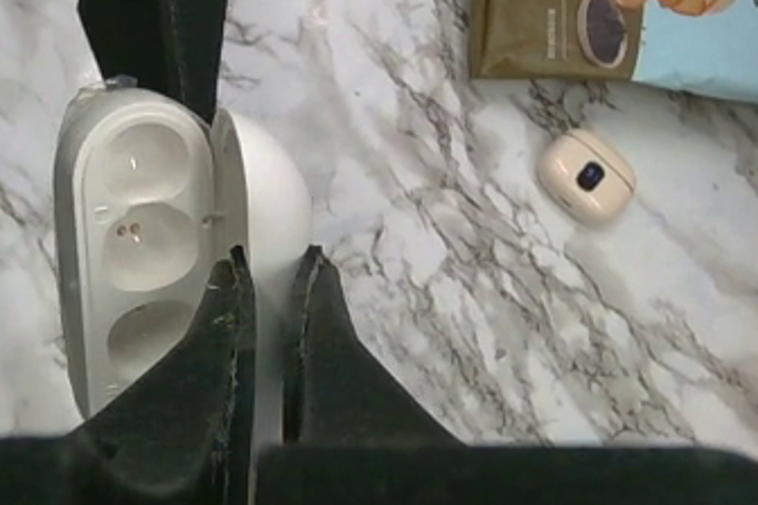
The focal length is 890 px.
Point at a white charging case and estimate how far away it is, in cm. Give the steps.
Position in the image: (161, 195)
Edges: (57, 255), (309, 238)
Size in pixels = sqrt((309 - 57)**2 + (255 - 238)**2) = 253 px
Actual size ~ 4.3 cm
Distance = focal length * actual size / size in pixels = 890 * 4.3 / 253 = 15.1 cm
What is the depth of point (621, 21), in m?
0.514
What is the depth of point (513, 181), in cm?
51.4
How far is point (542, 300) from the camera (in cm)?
49.2
